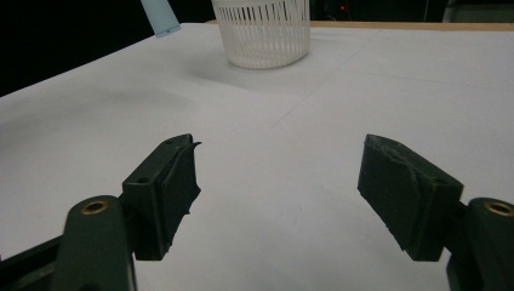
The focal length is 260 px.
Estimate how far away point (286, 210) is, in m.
0.172
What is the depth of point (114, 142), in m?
0.278
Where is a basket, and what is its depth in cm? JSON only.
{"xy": [263, 30], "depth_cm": 31.6}
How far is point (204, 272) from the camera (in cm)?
14.9
